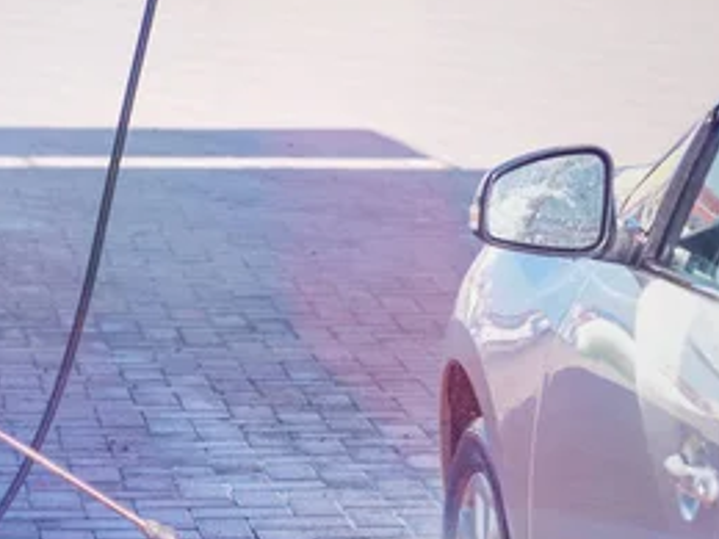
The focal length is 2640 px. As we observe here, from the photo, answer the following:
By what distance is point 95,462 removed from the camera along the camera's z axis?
280 inches

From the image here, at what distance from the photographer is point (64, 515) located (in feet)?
22.0

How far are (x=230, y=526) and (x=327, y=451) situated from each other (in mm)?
827

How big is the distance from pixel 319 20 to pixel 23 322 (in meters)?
9.31

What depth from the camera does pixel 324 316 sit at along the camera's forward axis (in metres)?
8.98

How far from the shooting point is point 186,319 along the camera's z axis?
8886mm

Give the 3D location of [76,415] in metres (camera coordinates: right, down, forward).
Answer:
(-0.82, 0.42, 7.62)

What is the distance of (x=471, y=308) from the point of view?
4.83 meters

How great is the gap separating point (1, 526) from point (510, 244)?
2.86 m

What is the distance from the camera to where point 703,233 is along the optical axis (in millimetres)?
3851

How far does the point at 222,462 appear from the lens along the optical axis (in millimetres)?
7152

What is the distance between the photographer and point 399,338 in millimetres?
8720

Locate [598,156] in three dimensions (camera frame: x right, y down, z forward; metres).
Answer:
(0.36, -0.17, 4.02)

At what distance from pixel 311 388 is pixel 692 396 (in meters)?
4.68

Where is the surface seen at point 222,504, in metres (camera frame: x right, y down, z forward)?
(-0.35, 0.60, 6.74)

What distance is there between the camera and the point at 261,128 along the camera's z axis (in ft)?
42.7

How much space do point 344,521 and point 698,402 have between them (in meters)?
3.38
